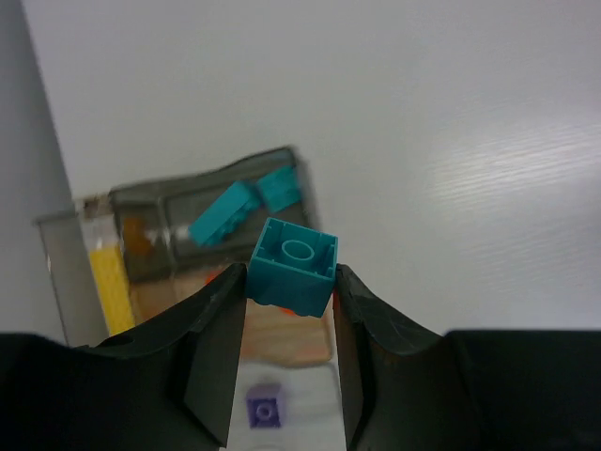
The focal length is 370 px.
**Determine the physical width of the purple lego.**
about 3.3cm

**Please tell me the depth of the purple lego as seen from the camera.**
about 32.5cm

